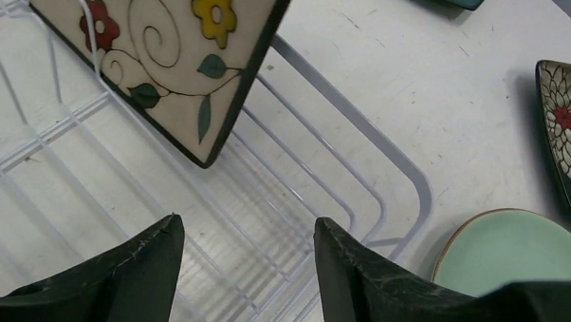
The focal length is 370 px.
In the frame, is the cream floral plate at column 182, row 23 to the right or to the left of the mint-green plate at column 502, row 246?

Left.

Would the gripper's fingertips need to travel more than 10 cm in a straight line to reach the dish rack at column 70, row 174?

Yes.

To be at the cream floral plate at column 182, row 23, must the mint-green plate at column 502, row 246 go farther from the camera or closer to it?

Closer.

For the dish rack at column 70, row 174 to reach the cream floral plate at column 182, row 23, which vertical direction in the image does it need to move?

Up.

